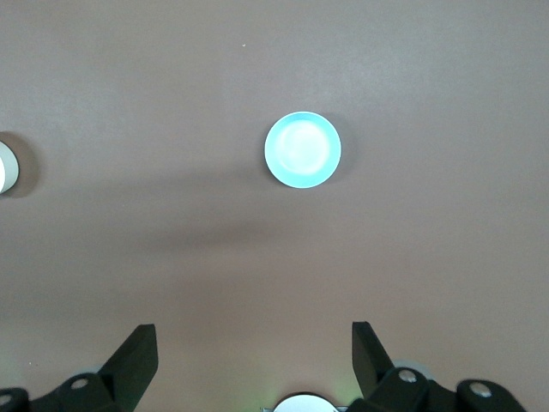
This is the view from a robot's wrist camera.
What's the z-distance of the surface at (310, 90) from the camera (m)? Round it.
0.54 meters
The surface at (241, 257) vs the surface at (440, 112), which is nearer the lens?
The surface at (440, 112)
ok so the surface at (308, 384) and the surface at (317, 229), which one is further away from the camera in this shot
The surface at (308, 384)
how far away is the surface at (433, 105) from the camera in this shot
[m] Round it.
0.53 meters
